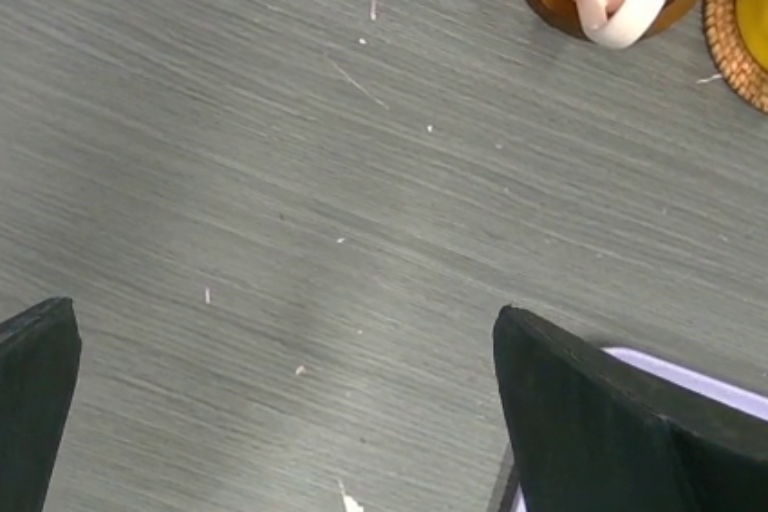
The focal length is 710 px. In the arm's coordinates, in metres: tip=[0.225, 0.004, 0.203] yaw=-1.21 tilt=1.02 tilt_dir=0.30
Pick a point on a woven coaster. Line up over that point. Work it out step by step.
Woven coaster: pixel (747, 78)
Spot straight below the gripper: (250, 324)
Offset right in the image ≈ 0.257 m
Offset up in the image ≈ 0.129 m
Image right, in the arm's axes = (cos(yaw), sin(yaw)) = (cos(-1.21), sin(-1.21)) = (0.353, -0.936)
Image up, in the arm's axes = (-sin(yaw), cos(yaw)) = (0.936, 0.353)
Move = offset right × image right + offset up × image up = 0.257 × (0.353, -0.936) + 0.129 × (0.936, 0.353) = (0.211, -0.195) m
Goal = tip + move = (0.225, 0.004) + (0.211, -0.195) = (0.436, -0.191) m
Length of the move = √(0.211² + (-0.195)²) = 0.287 m
Lined up before moving (within 0.02 m)? 0.287 ≥ 0.02, so no
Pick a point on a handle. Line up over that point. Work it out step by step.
Handle: pixel (617, 29)
Spot straight below the gripper: (250, 324)
Offset right in the image ≈ 0.145 m
Offset up in the image ≈ 0.119 m
Image right, in the arm's axes = (cos(yaw), sin(yaw)) = (cos(-1.21), sin(-1.21)) = (0.353, -0.936)
Image up, in the arm's axes = (-sin(yaw), cos(yaw)) = (0.936, 0.353)
Move = offset right × image right + offset up × image up = 0.145 × (0.353, -0.936) + 0.119 × (0.936, 0.353) = (0.163, -0.094) m
Goal = tip + move = (0.225, 0.004) + (0.163, -0.094) = (0.388, -0.090) m
Length of the move = √(0.163² + (-0.094)²) = 0.188 m
Lined up before moving (within 0.02 m)? 0.188 ≥ 0.02, so no
